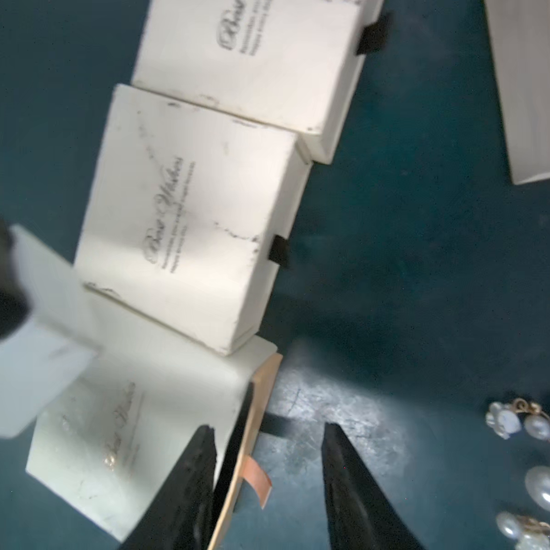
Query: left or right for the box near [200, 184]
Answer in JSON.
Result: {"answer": "left"}
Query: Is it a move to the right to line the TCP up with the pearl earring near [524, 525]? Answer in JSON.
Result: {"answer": true}
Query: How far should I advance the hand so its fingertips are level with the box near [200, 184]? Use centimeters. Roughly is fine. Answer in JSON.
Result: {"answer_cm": 5}
